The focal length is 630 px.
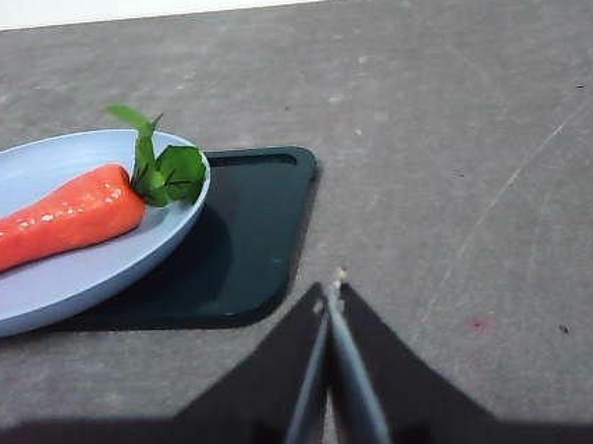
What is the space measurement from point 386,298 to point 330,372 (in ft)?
0.650

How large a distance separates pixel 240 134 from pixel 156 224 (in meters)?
0.128

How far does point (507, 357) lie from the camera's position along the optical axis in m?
0.271

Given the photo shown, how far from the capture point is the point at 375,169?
41.2cm

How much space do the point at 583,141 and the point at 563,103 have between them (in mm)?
56

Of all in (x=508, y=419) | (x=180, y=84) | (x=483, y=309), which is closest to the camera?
(x=508, y=419)

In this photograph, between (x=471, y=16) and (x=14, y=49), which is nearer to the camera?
(x=471, y=16)

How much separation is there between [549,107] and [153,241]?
0.948 feet

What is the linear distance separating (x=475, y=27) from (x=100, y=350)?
1.502 feet

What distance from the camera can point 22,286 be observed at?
1.155ft

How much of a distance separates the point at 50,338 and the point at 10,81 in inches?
16.51

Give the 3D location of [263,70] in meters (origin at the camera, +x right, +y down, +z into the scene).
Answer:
(-0.031, -0.143, 0.582)

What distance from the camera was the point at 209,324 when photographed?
0.315 m

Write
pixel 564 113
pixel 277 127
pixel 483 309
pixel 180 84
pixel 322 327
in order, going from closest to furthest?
1. pixel 322 327
2. pixel 483 309
3. pixel 564 113
4. pixel 277 127
5. pixel 180 84

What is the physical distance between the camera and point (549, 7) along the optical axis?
60.5cm

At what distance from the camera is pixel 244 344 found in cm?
30.4

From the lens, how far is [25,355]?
321 mm

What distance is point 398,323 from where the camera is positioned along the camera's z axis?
29.7 centimetres

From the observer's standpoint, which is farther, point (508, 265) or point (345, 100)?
point (345, 100)

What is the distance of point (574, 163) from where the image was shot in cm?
37.9

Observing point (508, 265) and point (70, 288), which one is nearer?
point (508, 265)

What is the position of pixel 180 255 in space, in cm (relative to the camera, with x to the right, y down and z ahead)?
(-6.5, 1.9, 36.1)

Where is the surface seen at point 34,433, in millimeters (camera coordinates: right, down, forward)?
(-23, 19, 59)
